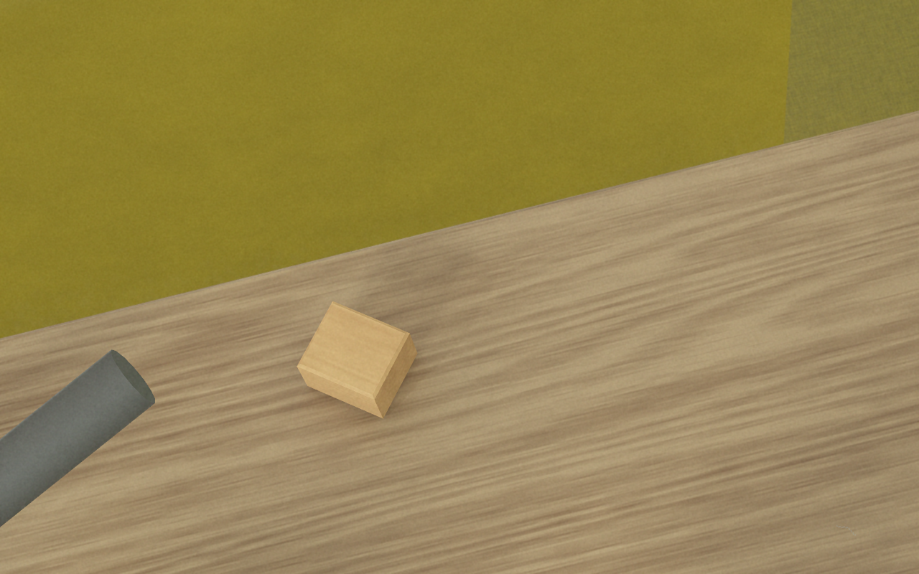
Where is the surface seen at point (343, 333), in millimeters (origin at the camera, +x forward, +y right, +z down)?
(666, -40, 16)

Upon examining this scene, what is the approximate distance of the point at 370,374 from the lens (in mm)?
659

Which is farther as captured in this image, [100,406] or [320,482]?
[320,482]

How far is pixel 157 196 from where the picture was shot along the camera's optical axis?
51.13 inches

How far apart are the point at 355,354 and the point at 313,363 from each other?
1.5 cm

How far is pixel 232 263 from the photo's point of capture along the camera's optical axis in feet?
4.620

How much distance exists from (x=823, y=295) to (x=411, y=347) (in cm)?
14.4

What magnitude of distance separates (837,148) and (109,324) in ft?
0.882

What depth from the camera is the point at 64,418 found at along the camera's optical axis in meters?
0.611

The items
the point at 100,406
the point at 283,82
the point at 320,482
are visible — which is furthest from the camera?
the point at 283,82

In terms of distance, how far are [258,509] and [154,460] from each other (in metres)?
0.042

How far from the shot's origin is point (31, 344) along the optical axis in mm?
703

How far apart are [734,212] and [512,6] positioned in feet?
1.703

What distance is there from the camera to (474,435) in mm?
668

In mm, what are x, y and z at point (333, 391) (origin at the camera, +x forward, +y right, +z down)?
(672, -43, 36)

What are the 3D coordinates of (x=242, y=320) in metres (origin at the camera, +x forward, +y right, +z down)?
(0.696, -0.078, 0.012)

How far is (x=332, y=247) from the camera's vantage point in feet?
4.653

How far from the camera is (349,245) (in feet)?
4.665

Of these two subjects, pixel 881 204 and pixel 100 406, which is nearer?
pixel 100 406

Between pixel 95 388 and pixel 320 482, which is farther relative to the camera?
pixel 320 482

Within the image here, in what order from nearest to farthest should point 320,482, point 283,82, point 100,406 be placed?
point 100,406 → point 320,482 → point 283,82

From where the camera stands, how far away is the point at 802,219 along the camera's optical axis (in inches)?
26.98
